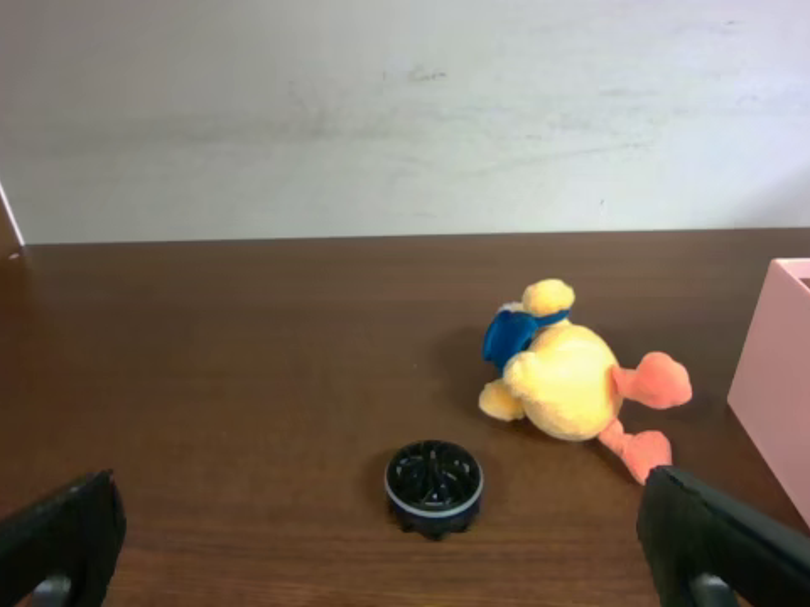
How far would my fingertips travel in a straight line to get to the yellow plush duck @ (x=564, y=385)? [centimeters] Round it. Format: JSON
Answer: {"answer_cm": 23}
